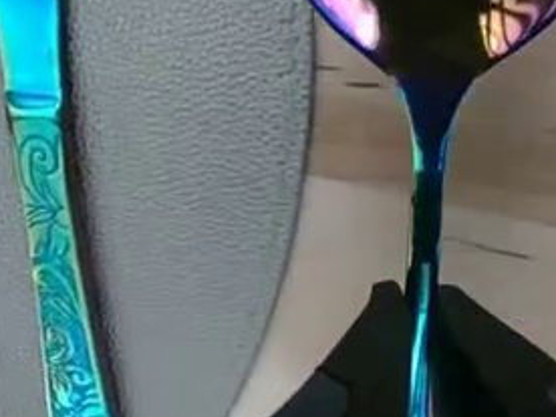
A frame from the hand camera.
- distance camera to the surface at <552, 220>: 4.5 in
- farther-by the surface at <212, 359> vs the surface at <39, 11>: 1.1 in
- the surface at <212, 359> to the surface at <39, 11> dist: 3.1 in
